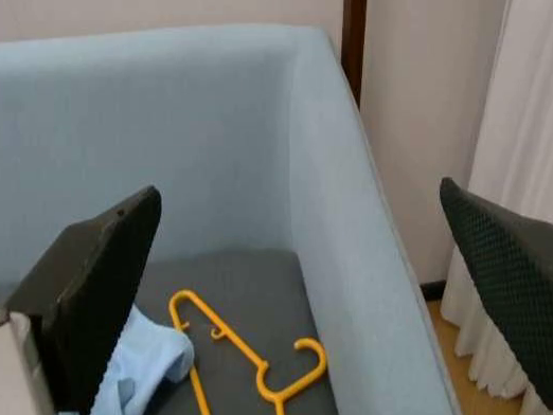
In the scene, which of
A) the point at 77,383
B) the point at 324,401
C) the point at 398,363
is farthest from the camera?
the point at 324,401

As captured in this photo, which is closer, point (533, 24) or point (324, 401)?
point (324, 401)

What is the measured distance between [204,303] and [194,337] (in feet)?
0.260

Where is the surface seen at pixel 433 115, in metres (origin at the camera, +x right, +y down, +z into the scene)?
(0.448, -0.196, 0.979)

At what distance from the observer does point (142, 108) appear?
69.9 cm

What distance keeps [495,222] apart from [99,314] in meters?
0.104

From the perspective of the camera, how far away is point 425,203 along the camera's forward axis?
42.76 inches

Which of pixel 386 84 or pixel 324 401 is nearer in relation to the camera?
pixel 324 401

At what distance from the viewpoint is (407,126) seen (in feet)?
3.216

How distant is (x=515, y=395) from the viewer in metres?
1.053

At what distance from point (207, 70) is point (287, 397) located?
48.8 centimetres

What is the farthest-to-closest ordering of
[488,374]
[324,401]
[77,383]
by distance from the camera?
[488,374], [324,401], [77,383]

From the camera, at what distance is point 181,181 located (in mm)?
752

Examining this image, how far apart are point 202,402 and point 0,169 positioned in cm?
56.7

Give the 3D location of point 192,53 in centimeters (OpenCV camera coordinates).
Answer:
(-17.4, -23.9, 70.3)

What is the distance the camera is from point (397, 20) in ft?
2.855

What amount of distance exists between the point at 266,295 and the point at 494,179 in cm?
67.1

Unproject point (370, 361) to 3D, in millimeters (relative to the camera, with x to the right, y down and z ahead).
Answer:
(108, 133, 399)

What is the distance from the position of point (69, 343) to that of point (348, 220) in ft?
1.465

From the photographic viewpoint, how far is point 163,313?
2.114 ft

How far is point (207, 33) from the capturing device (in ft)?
2.408

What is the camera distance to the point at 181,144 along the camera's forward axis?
731 millimetres

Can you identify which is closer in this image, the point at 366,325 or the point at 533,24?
the point at 366,325
